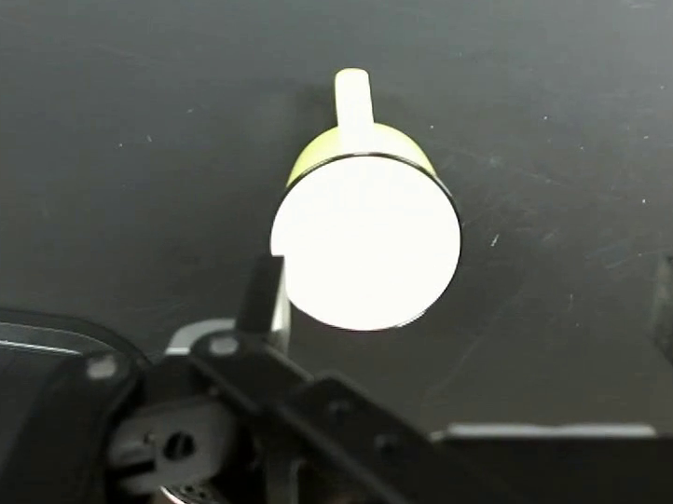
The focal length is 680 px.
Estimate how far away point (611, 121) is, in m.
0.396
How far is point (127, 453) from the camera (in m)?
0.105
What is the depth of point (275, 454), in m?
0.095
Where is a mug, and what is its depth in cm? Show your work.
Position in the image: (366, 221)
Endpoints: (292, 172), (460, 251)
Span in pixels = √((460 - 292)² + (251 - 172)²) = 186 px
Actual span ≈ 8.9 cm
Distance from the camera = focal length · actual span / span in pixels = 680 · 8.9 / 186 = 32.5 cm
